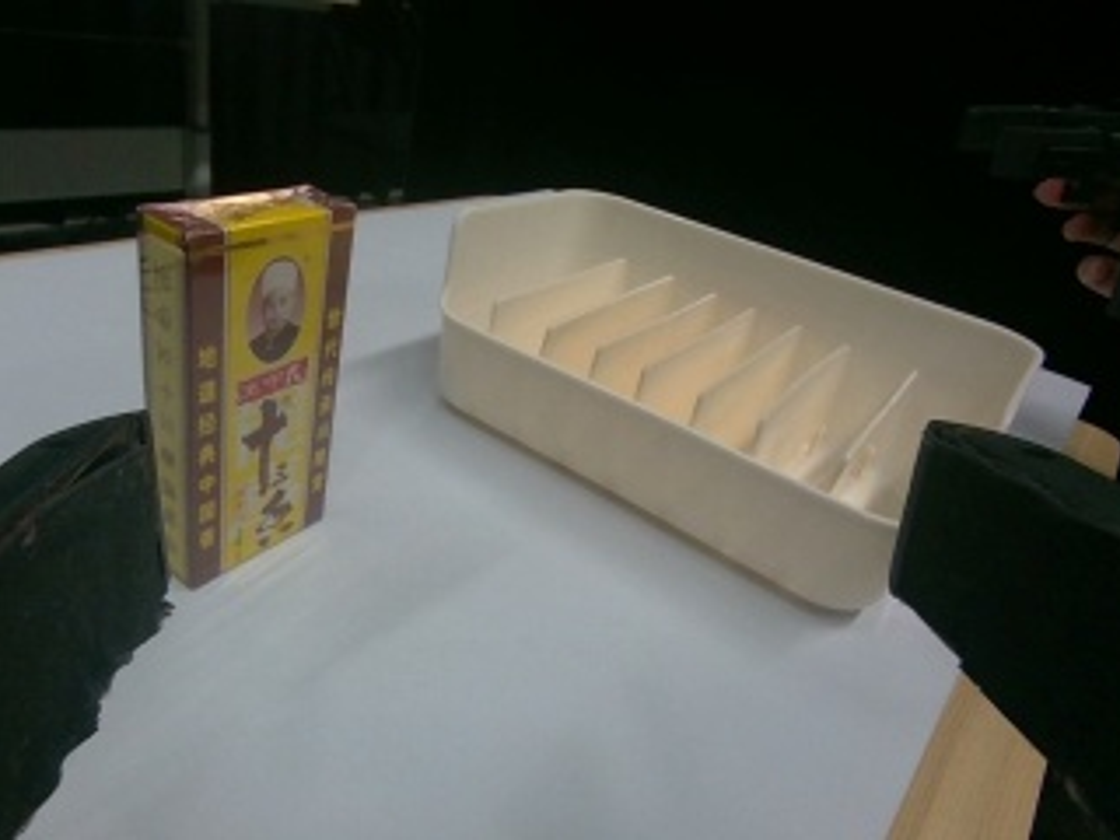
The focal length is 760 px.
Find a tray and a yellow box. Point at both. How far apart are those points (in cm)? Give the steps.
Tray: pixel (663, 449), depth ≈ 29.7 cm
Yellow box: pixel (243, 379), depth ≈ 22.6 cm
Gap in the image plane ≈ 14.6 cm
Depth gap = 29.7 - 22.6 = 7.1 cm
Straight-line distance = √(gap in the image plane² + depth gap²) = √(14.6² + 7.1²) = 16.2 cm
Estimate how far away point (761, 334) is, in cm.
39.3
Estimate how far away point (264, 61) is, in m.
1.843
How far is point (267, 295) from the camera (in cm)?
21.9
